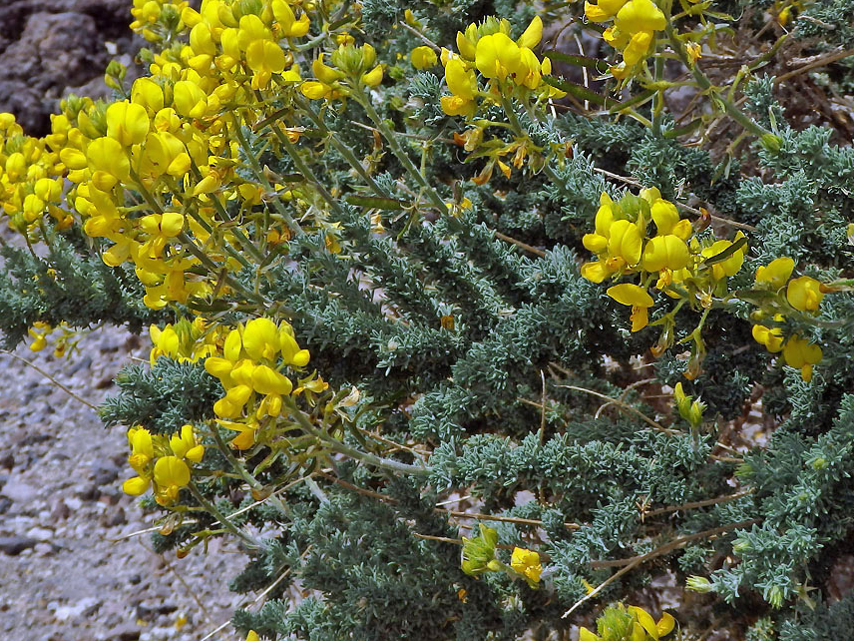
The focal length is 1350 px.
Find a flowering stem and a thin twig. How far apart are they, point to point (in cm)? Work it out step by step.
Flowering stem: pixel (354, 450), depth ≈ 30.4 cm
Thin twig: pixel (649, 557), depth ≈ 29.6 cm
Difference across the image ≈ 6.9 cm
Depth difference = 30.4 − 29.6 = 0.8 cm
Straight-line distance = √(difference across the image² + depth difference²) = √(6.9² + 0.8²) = 6.9 cm
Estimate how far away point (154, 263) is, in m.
0.282
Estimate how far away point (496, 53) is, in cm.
26.9
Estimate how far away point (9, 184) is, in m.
0.436
